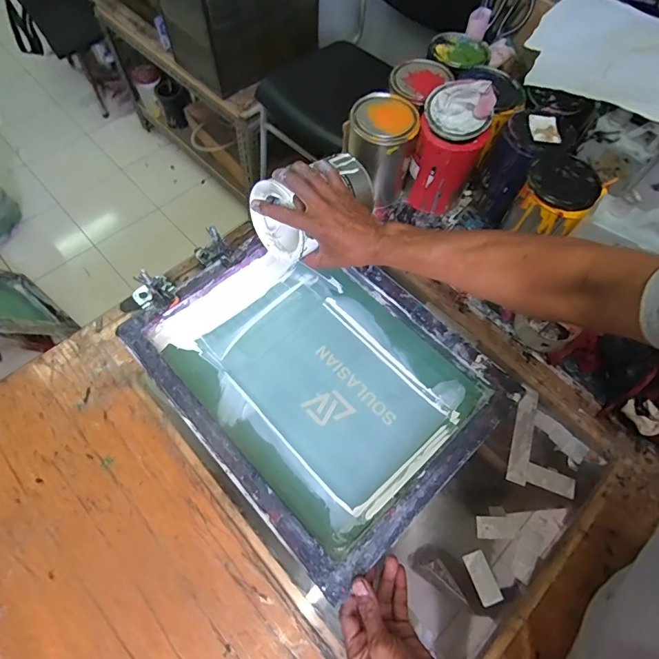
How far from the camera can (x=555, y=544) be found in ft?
1.676

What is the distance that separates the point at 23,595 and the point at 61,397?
23.5 cm

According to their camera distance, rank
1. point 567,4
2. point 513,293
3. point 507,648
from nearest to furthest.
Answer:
point 513,293, point 507,648, point 567,4

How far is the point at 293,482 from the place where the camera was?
0.523 metres

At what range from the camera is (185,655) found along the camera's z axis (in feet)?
1.497

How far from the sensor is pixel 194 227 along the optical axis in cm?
166.9

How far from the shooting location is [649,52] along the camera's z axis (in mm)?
638

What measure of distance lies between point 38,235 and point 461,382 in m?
1.733

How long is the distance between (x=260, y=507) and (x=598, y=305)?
16.28 inches

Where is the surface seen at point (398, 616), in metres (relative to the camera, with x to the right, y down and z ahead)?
(0.078, 0.327, 0.466)

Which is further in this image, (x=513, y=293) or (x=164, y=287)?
(x=164, y=287)

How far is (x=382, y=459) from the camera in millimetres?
533

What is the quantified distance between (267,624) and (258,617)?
0.012 m

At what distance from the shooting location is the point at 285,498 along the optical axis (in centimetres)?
51.6

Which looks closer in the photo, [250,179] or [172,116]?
[250,179]

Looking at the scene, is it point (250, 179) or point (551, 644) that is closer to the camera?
point (551, 644)

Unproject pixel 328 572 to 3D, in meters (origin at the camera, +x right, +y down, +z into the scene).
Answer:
(-0.001, 0.268, 0.451)

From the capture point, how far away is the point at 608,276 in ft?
1.178

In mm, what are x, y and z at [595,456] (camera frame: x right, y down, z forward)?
(372, 178, 571)

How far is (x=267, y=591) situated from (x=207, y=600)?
0.231ft

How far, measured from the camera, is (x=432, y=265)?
46.4cm

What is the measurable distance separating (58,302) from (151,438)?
3.915ft

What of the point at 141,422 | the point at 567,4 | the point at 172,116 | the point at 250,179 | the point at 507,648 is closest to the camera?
the point at 507,648
